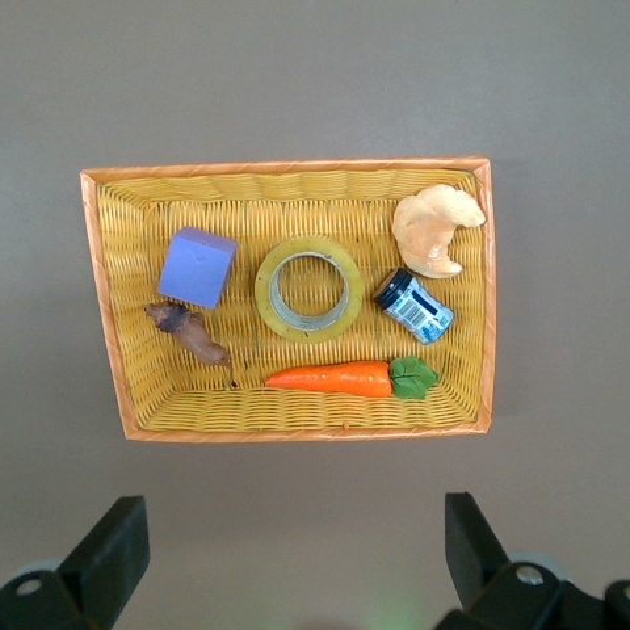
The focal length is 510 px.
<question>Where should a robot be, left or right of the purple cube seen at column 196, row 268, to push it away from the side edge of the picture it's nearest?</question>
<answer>left</answer>
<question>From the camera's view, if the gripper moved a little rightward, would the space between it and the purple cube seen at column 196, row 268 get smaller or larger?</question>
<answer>larger</answer>
